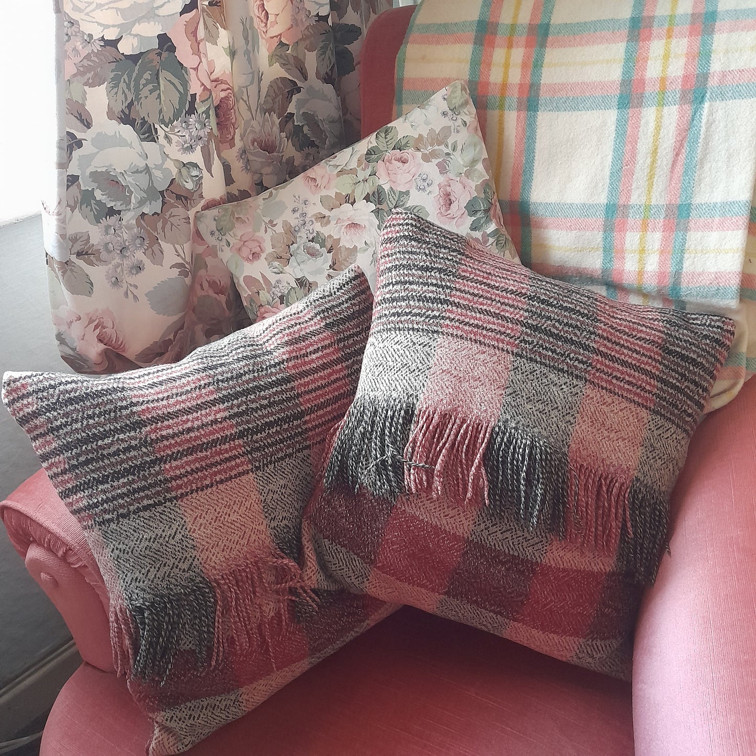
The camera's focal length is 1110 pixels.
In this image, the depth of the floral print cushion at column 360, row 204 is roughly 4.9 ft.
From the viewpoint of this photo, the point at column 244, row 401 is 4.0 ft away.
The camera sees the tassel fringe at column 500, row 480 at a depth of 3.9 ft.
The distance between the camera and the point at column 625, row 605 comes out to 4.0 ft.
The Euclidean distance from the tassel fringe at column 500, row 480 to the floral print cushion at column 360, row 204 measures 1.6 ft.
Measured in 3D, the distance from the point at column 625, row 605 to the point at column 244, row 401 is 1.6 ft.
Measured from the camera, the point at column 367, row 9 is 5.7 ft away.
